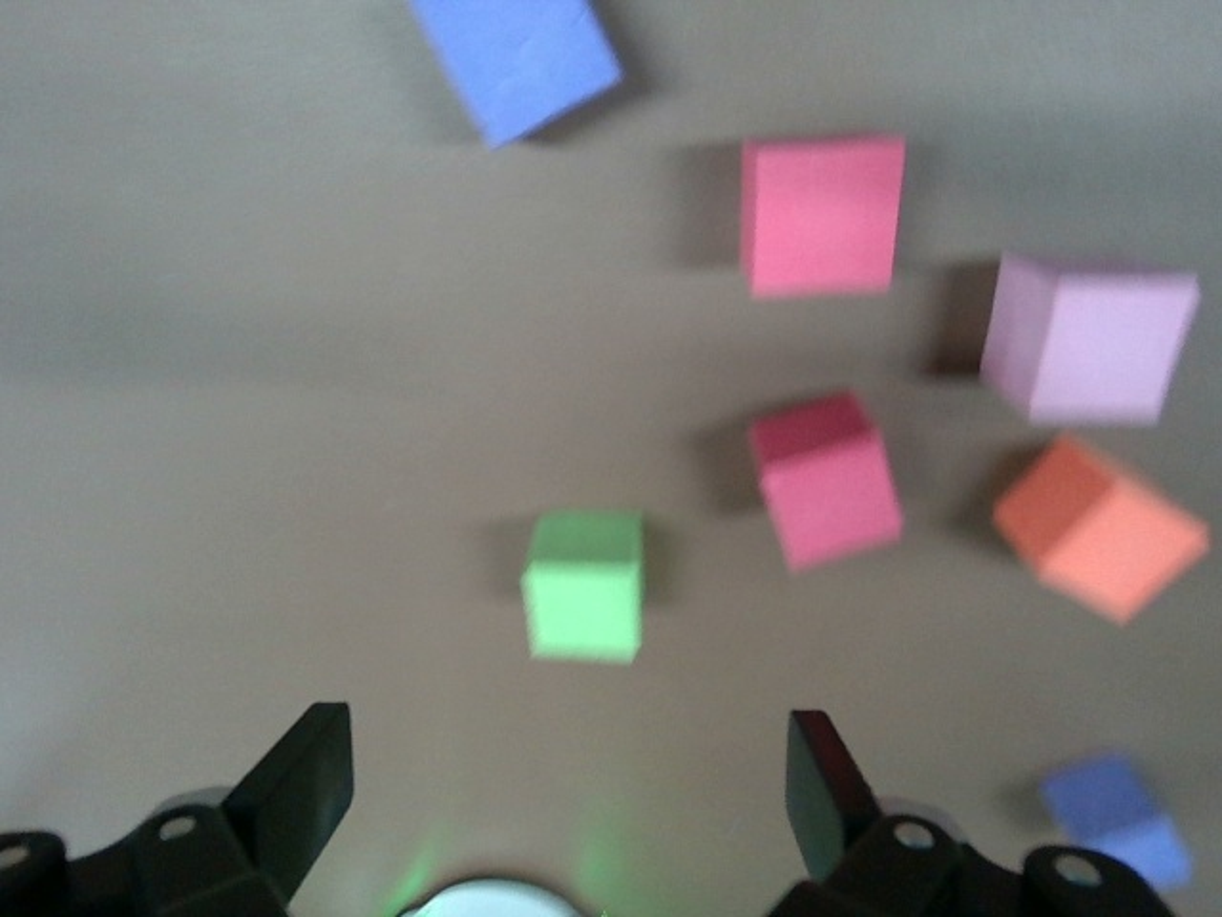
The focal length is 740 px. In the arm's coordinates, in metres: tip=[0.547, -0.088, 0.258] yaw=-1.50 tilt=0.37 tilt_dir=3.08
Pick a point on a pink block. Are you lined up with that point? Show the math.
Pink block: at (821, 199)
Spot straight below the gripper: (620, 364)
Error right in the image: about 0.088 m
Error up in the image: about 0.092 m
Image right, in the arm's axes = (cos(yaw), sin(yaw)) = (cos(-1.50), sin(-1.50)) = (0.071, -0.997)
Image up, in the arm's axes = (-sin(yaw), cos(yaw)) = (0.997, 0.071)
Move = error right * image right + error up * image up = 0.088 * (0.071, -0.997) + 0.092 * (0.997, 0.071) = (0.098, -0.081) m
Target = tip + move = (0.547, -0.088) + (0.098, -0.081) = (0.645, -0.169) m
Distance to move = sqrt(0.098^2 + (-0.081)^2) = 0.127 m
Lined up (within 0.02 m)? 0.127 >= 0.02, so no
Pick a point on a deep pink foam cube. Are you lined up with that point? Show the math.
Deep pink foam cube: at (821, 453)
Spot straight below the gripper: (620, 364)
Error right in the image: about 0.100 m
Error up in the image: about -0.027 m
Image right, in the arm's axes = (cos(yaw), sin(yaw)) = (cos(-1.50), sin(-1.50)) = (0.071, -0.997)
Image up, in the arm's axes = (-sin(yaw), cos(yaw)) = (0.997, 0.071)
Move = error right * image right + error up * image up = 0.100 * (0.071, -0.997) + (-0.027) * (0.997, 0.071) = (-0.020, -0.102) m
Target = tip + move = (0.547, -0.088) + (-0.020, -0.102) = (0.527, -0.190) m
Distance to move = sqrt((-0.020)^2 + (-0.102)^2) = 0.104 m
Lined up (within 0.02 m)? 0.104 >= 0.02, so no
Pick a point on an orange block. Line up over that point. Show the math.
Orange block: at (1100, 535)
Spot straight below the gripper: (620, 364)
Error right in the image: about 0.249 m
Error up in the image: about -0.076 m
Image right, in the arm's axes = (cos(yaw), sin(yaw)) = (cos(-1.50), sin(-1.50)) = (0.071, -0.997)
Image up, in the arm's axes = (-sin(yaw), cos(yaw)) = (0.997, 0.071)
Move = error right * image right + error up * image up = 0.249 * (0.071, -0.997) + (-0.076) * (0.997, 0.071) = (-0.058, -0.254) m
Target = tip + move = (0.547, -0.088) + (-0.058, -0.254) = (0.489, -0.342) m
Distance to move = sqrt((-0.058)^2 + (-0.254)^2) = 0.261 m
Already lined up (within 0.02 m)? 0.261 >= 0.02, so no
